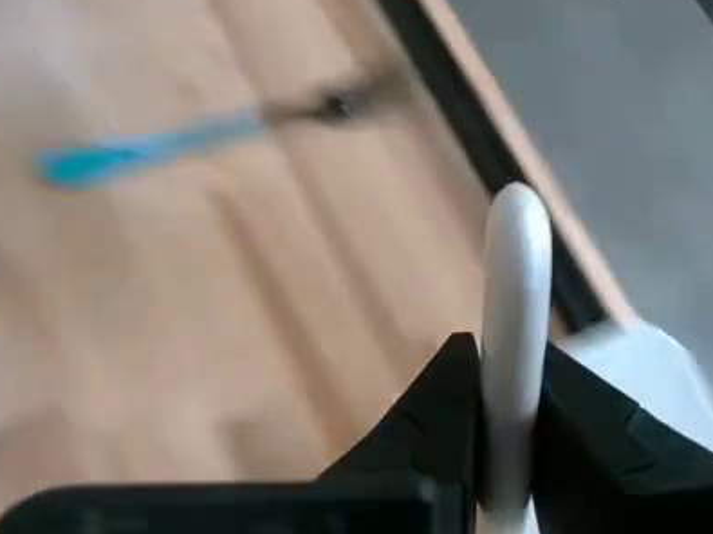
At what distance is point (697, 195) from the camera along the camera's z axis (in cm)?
135.3

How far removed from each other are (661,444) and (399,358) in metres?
0.24

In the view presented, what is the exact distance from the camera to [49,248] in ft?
1.02

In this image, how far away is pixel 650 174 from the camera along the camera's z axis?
1.37 metres

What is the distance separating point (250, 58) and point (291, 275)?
0.14m

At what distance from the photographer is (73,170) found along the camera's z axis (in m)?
0.33

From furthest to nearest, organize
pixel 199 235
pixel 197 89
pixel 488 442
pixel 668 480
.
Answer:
pixel 197 89, pixel 199 235, pixel 488 442, pixel 668 480

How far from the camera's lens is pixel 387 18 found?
0.36 m

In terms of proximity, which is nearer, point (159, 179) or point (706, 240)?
point (159, 179)

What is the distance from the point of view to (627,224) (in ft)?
4.32

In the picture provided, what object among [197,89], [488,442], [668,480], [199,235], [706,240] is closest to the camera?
[668,480]

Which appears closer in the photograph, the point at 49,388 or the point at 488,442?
the point at 488,442

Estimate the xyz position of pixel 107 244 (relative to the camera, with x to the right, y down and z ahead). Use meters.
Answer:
(-0.123, -0.011, 0.315)

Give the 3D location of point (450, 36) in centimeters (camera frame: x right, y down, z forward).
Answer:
(5.7, -13.8, 34.4)

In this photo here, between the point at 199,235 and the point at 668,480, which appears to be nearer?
the point at 668,480

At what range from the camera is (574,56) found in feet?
4.80

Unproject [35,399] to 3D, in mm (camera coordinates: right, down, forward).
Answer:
(-144, 60, 291)

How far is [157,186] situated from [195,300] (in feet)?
0.22

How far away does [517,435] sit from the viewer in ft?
0.26

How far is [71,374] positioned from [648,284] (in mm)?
1269

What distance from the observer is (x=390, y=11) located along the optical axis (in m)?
0.36

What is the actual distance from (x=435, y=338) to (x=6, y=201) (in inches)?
8.91
